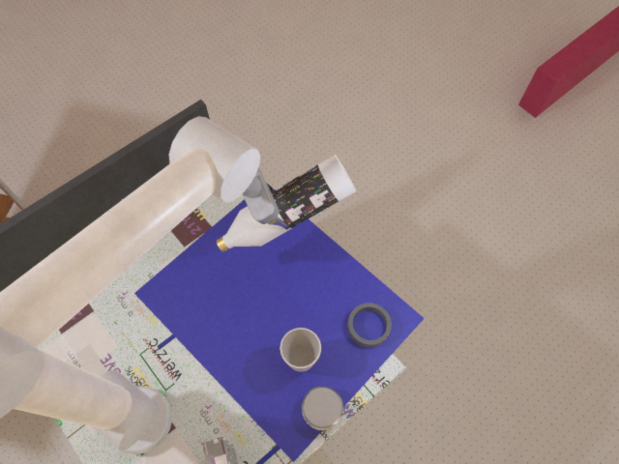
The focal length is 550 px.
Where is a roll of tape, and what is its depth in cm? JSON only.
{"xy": [372, 308], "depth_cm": 124.9}
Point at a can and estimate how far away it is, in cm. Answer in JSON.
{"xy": [322, 408], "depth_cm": 113.4}
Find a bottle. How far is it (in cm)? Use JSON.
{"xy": [293, 204], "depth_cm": 112.0}
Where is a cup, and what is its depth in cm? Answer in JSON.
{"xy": [300, 349], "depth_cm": 121.9}
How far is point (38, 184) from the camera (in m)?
2.182
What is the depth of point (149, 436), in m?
1.112
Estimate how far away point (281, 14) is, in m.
2.591
